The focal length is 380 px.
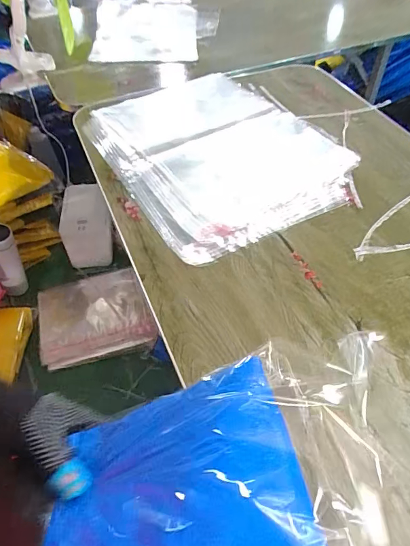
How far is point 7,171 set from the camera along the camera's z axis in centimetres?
91.8

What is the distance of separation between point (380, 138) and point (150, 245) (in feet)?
1.700

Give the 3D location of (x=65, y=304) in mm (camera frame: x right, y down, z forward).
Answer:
(-368, 85, 1024)

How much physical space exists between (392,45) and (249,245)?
1.221 meters

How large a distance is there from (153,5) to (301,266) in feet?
3.160

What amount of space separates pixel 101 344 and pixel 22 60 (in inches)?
25.74

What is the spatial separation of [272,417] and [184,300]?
236mm

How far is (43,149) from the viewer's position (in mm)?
1152

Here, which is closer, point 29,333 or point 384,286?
point 384,286

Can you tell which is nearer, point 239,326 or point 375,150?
point 239,326

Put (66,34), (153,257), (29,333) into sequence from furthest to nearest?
(29,333)
(66,34)
(153,257)

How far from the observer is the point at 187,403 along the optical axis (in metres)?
0.307

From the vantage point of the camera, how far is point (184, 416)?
29.7cm

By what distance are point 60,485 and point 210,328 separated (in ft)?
0.783

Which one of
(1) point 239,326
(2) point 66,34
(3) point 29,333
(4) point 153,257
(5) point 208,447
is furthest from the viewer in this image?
(3) point 29,333

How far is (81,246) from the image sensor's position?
1.070 meters

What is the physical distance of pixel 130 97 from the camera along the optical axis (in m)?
0.847

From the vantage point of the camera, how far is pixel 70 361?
92.2 cm

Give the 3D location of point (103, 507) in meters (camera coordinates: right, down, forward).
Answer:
(-0.070, 0.161, 0.263)

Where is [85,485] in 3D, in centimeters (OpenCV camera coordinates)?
(-8.7, 15.7, 28.1)

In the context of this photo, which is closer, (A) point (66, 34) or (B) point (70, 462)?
(B) point (70, 462)

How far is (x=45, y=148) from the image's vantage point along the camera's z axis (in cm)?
115.0

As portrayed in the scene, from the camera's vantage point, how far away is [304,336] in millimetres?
466
